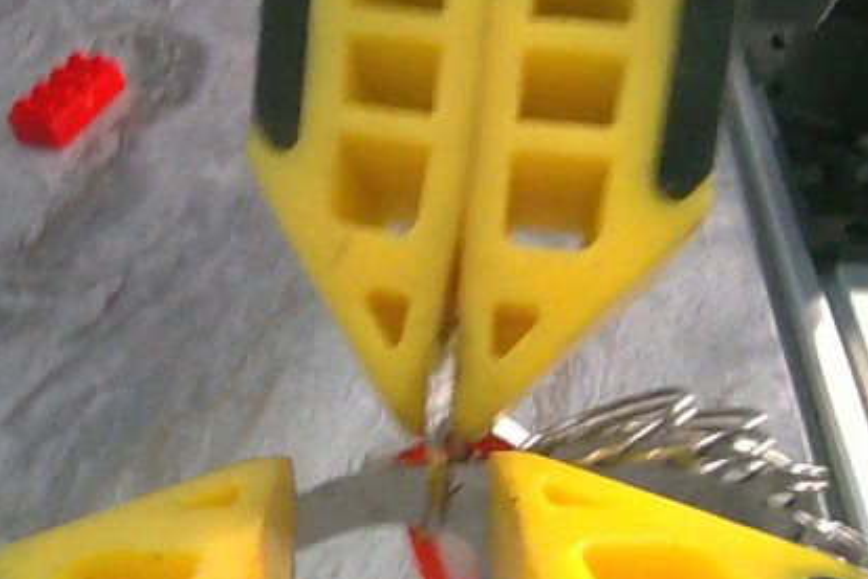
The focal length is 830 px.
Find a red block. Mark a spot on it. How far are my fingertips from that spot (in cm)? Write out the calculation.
Where the fingertips would meet: pixel (386, 501), depth ≈ 9.3 cm
Red block: pixel (59, 108), depth ≈ 44.3 cm
Forward = object depth − fingertip depth = 44.3 − 9.3 = 35.0 cm
Right of the fingertips ≈ -17.1 cm
Down from the fingertips ≈ -8.0 cm
Straight-line distance = √(forward² + right² + down²) = √(35.0² + (-17.1)² + (-8.0)²) = 39.8 cm
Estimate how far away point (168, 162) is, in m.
0.428
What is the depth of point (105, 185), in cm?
41.8
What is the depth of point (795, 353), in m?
0.307
